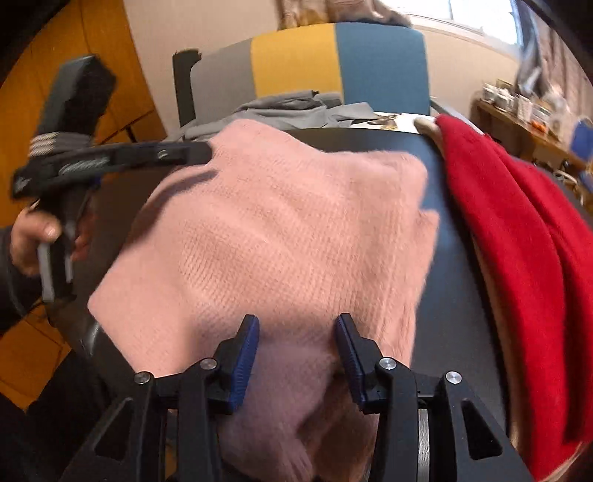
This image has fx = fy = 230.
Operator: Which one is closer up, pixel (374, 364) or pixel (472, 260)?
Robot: Pixel (374, 364)
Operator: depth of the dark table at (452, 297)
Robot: 0.164 meters
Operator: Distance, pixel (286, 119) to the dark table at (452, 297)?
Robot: 0.810 meters
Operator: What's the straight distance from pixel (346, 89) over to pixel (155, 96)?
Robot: 1.348 meters
